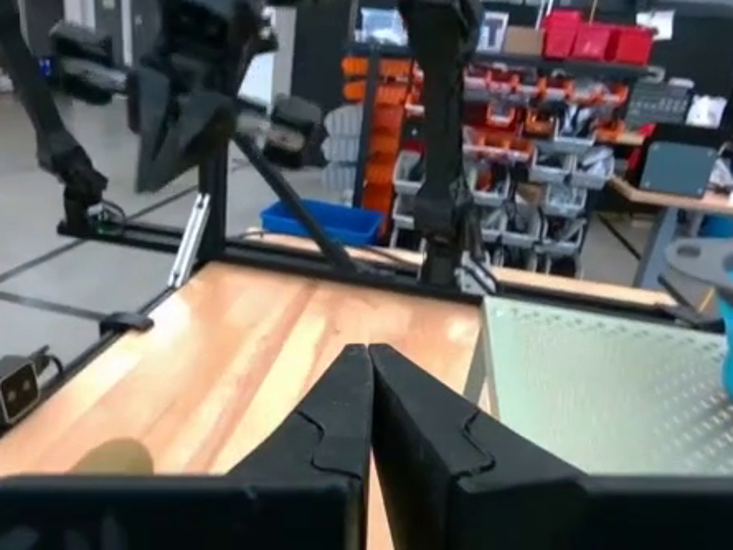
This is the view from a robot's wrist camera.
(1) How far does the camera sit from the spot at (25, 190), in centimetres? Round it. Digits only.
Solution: 361
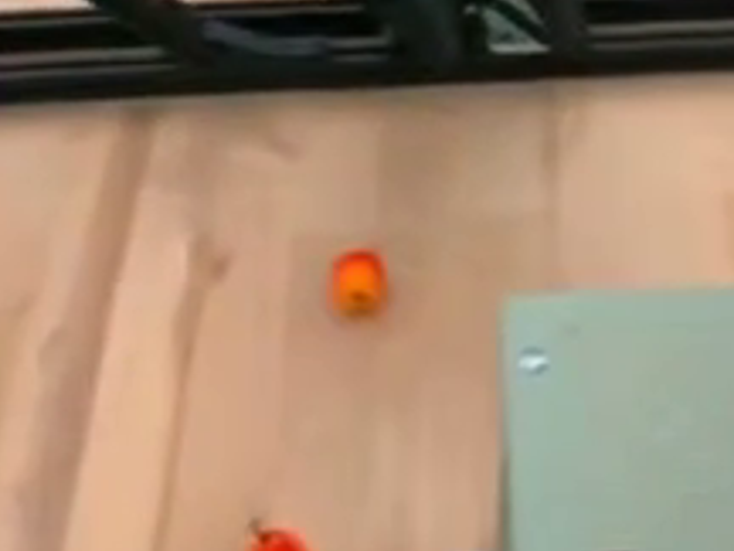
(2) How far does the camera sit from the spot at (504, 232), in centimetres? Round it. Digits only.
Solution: 61
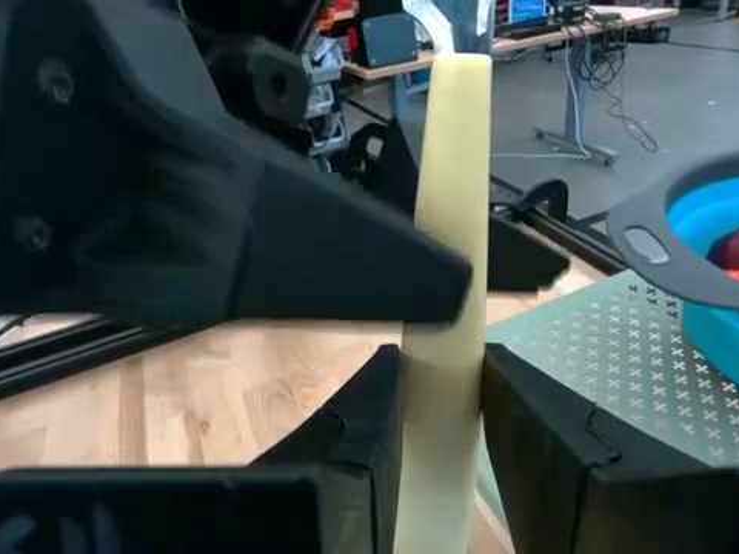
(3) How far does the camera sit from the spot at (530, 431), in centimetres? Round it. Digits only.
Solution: 7
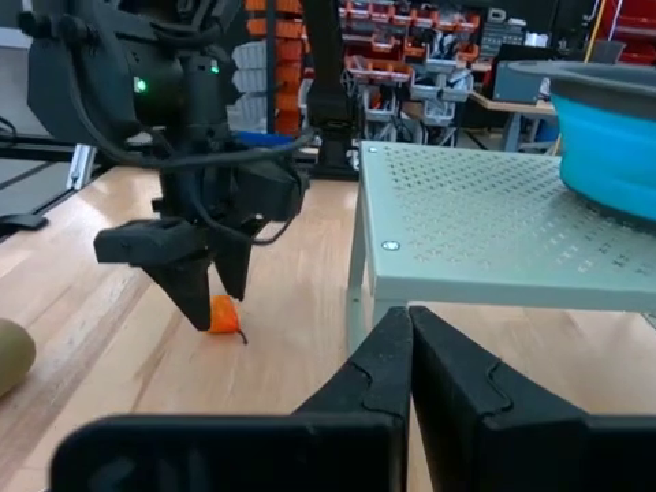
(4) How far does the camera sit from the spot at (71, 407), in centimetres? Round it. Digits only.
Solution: 31
